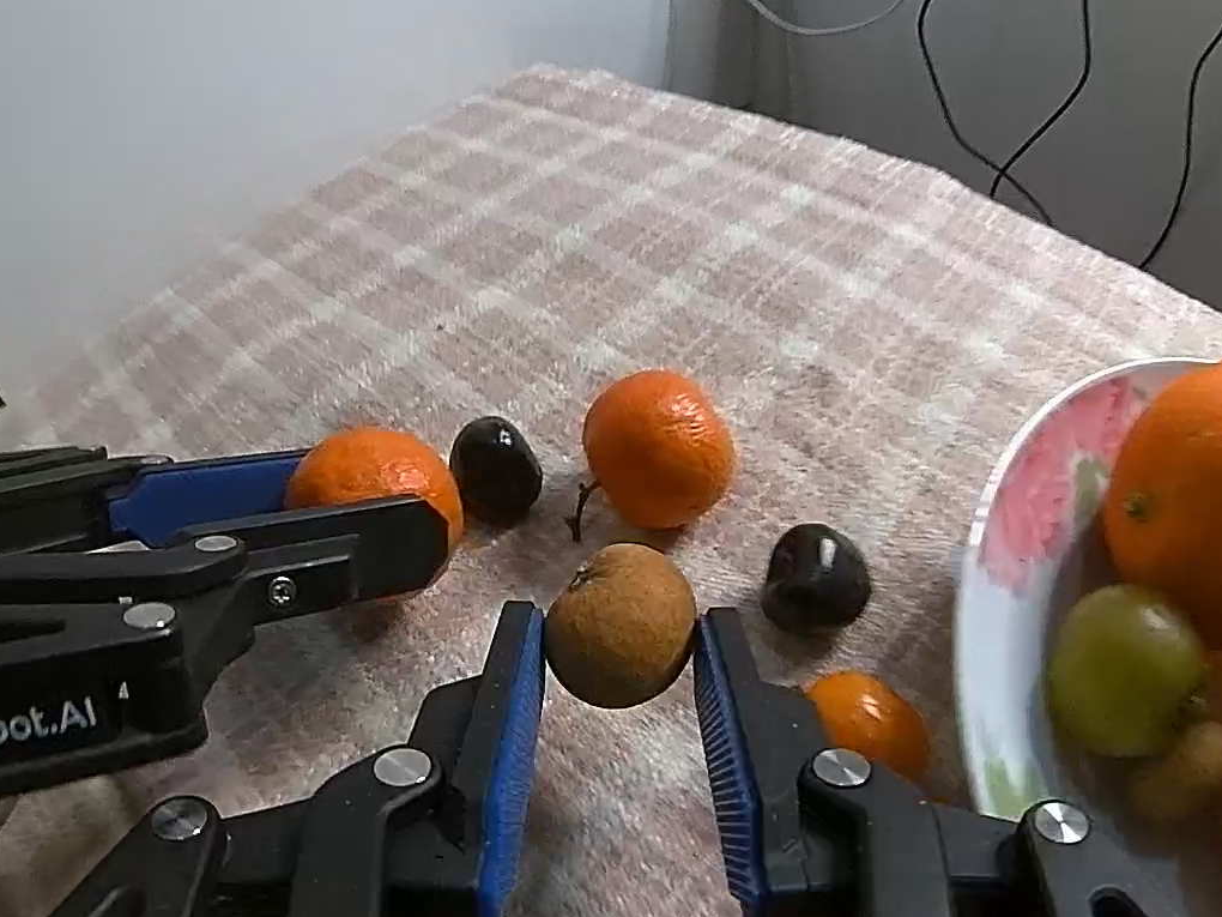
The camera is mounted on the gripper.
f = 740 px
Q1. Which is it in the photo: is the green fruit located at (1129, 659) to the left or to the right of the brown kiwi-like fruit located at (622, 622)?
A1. Right

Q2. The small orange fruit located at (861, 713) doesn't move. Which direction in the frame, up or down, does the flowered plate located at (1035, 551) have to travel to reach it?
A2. Down

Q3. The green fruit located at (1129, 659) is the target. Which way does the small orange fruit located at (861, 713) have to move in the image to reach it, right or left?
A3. Right

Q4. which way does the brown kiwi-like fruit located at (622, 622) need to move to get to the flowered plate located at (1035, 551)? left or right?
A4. Right

